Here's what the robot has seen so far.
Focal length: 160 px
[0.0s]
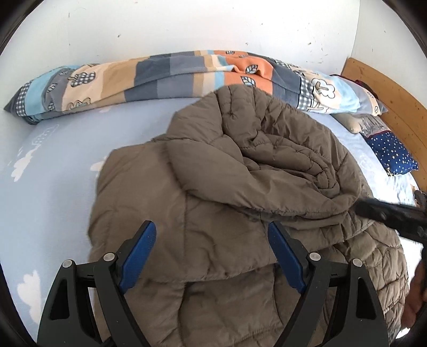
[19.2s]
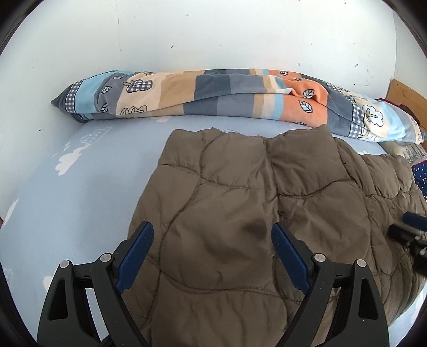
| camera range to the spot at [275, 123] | 18.4 inches. |
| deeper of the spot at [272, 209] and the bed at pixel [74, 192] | The bed at pixel [74, 192]. |
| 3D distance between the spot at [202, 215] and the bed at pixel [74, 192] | 13.2 inches. |
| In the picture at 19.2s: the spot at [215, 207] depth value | 5.2 inches. |
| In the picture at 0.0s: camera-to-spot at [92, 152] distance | 11.1 inches. |
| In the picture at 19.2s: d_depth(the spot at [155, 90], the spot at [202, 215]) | 13.1 inches. |
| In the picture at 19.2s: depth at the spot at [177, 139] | 7.1 inches. |
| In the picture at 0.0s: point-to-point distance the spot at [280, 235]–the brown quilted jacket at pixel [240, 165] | 2.9 inches. |
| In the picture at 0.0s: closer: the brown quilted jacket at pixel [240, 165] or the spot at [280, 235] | The spot at [280, 235]. |
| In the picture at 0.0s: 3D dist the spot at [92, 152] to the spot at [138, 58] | 25.4 inches. |
